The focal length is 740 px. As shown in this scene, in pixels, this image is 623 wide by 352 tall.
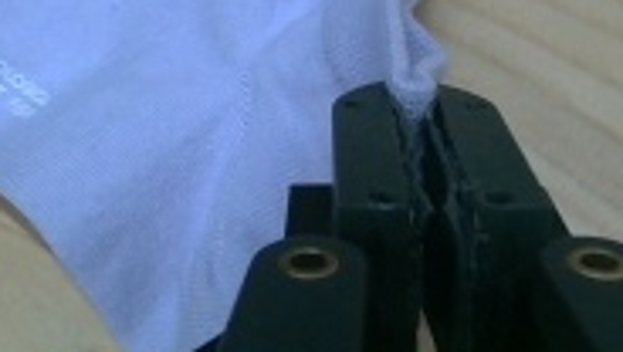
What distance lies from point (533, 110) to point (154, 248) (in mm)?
69

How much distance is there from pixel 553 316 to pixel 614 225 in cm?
6.0

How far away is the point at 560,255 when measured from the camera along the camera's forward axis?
0.227 feet

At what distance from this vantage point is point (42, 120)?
0.417ft

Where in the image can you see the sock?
(99, 62)

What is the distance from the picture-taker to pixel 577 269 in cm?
6.8

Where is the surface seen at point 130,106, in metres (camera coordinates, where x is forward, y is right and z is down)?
(0.119, -0.029, -0.011)

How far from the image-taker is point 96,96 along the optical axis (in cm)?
12.5

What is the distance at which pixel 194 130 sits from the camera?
0.113 metres

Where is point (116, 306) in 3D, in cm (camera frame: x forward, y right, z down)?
(10.5, -2.7, 1.8)

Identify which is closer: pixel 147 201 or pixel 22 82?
pixel 147 201

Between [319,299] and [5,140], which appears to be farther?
[5,140]

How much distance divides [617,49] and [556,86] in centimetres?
1.4

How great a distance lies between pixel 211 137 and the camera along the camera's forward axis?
11.2 centimetres

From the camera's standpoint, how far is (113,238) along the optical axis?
0.109m

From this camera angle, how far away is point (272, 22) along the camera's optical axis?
12.4cm

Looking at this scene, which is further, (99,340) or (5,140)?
(5,140)
